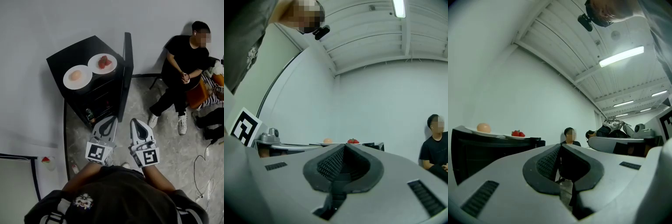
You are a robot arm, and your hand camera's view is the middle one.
From the viewpoint of this photo, the peach-coloured food near (327, 140) is 366mm away.
From the viewpoint of this photo, the spot at (367, 89) is 1135mm away.
From the viewpoint of this photo, the strawberries near (353, 140) is 363mm away.
From the viewpoint of this photo, the spot at (304, 122) is 779mm away.
From the viewpoint of this photo, the spot at (345, 142) is 1049mm away.
From the viewpoint of this photo, the spot at (325, 121) is 1100mm away.
From where the picture was taken, the spot at (338, 71) is about 1573mm away.
The spot at (344, 103) is at a depth of 1326mm.
